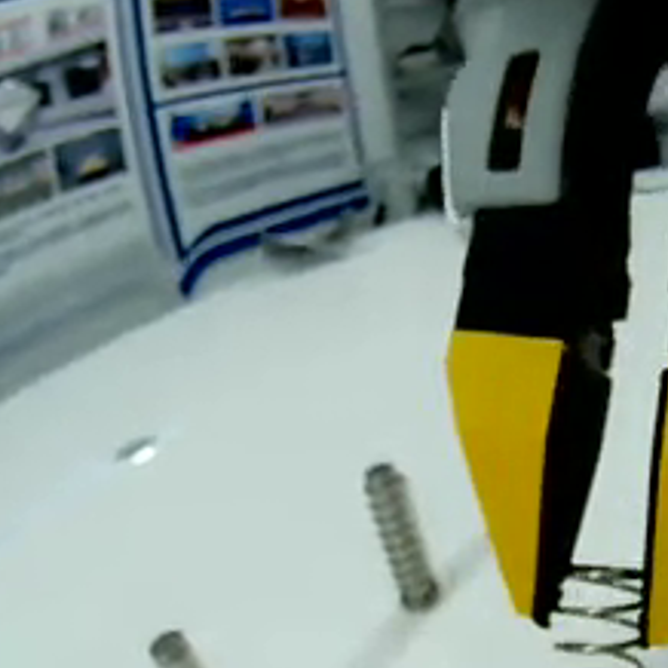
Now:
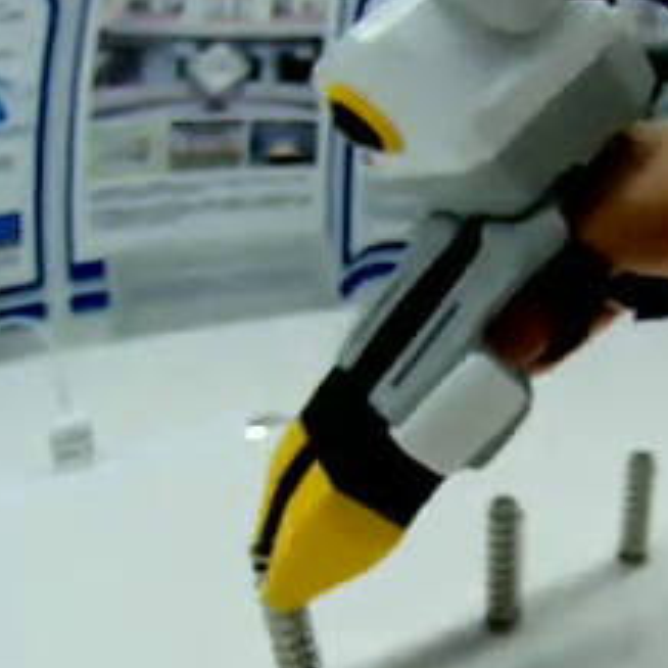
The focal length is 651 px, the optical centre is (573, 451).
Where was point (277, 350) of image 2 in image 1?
[135, 368]
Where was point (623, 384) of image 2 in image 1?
hidden
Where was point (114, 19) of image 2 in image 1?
out of view
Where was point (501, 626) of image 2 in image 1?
[419, 603]
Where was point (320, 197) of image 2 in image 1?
[139, 200]
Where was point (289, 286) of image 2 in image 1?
[131, 299]
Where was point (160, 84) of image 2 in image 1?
out of view
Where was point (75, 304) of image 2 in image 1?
out of view
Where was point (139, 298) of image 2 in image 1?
out of view
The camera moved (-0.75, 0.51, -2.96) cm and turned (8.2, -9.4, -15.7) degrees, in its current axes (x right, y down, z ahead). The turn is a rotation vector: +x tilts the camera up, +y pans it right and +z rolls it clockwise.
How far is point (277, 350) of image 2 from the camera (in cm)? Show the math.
Match in image 1: (135, 368)
Lens distortion: too large to triangulate
Depth ≈ 76.0 cm
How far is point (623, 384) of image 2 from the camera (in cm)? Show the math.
Match in image 1: hidden, so can't triangulate
Depth ≈ 67.5 cm
